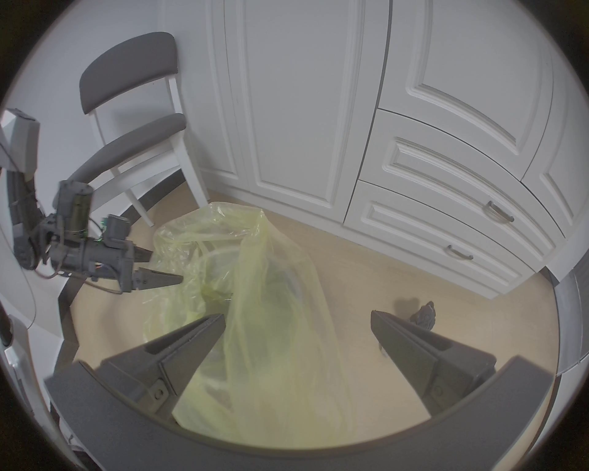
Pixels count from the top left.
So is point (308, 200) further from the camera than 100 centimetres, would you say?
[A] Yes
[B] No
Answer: B
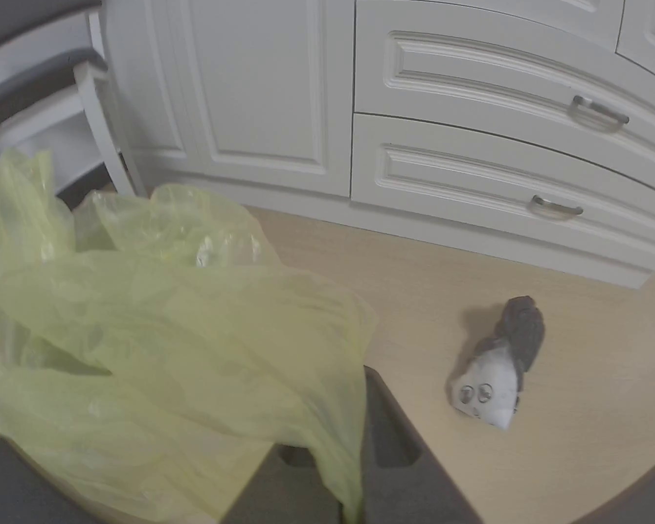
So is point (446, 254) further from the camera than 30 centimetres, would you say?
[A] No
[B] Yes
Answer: B
